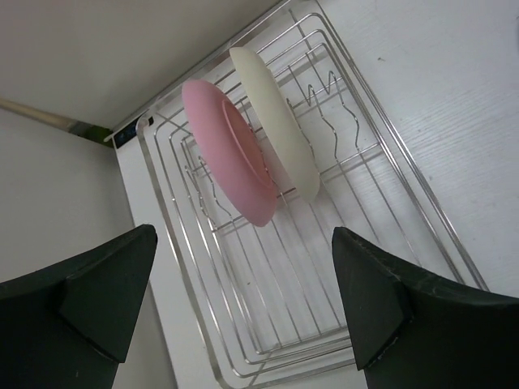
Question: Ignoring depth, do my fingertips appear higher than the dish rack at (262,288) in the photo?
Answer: yes

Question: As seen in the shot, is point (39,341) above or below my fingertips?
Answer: below

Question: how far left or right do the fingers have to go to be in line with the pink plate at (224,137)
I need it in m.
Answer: left by 0.025 m

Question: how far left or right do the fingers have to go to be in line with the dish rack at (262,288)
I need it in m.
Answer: right by 0.018 m

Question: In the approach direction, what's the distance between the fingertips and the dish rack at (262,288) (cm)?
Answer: 11.8 cm

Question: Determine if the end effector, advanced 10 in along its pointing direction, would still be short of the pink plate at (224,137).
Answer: no

